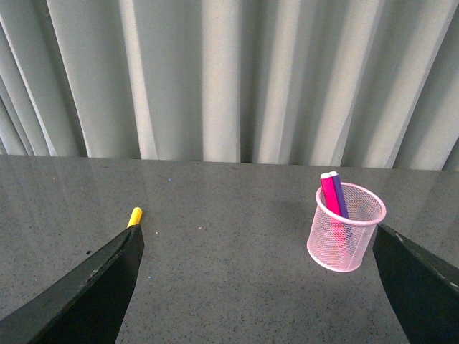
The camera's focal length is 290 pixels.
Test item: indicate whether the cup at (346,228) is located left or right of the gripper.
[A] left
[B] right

B

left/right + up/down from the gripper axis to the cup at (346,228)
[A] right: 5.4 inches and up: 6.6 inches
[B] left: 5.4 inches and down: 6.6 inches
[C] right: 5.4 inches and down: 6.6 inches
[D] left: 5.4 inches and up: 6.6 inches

C

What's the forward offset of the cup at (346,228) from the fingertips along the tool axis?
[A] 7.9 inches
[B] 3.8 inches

A

